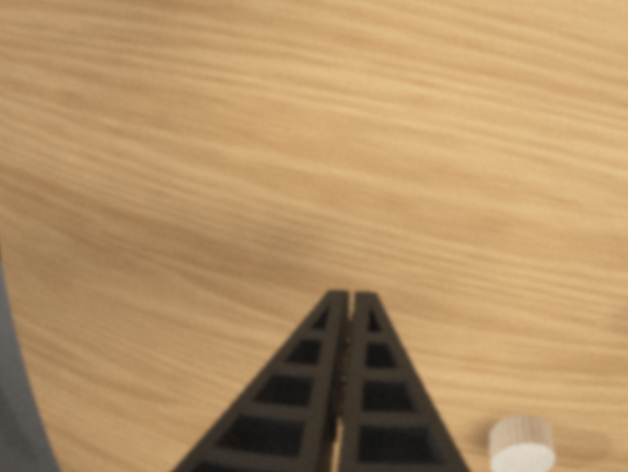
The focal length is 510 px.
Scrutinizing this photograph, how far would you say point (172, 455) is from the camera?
0.220m

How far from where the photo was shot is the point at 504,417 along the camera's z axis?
6.36 inches

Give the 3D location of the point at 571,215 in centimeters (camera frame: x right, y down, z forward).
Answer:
(6.8, -0.3, 12.4)

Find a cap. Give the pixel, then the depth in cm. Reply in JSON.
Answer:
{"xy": [521, 447], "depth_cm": 14.9}

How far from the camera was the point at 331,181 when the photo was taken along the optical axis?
13.7 cm

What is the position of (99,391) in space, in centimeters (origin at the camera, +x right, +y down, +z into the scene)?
(-9.7, 7.3, 21.3)

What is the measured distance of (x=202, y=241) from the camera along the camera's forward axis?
15.7cm

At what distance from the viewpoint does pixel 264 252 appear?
0.502 feet

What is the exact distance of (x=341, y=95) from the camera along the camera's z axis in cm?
12.6

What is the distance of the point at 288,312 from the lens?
0.161 m

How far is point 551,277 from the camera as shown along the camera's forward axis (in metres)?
0.134
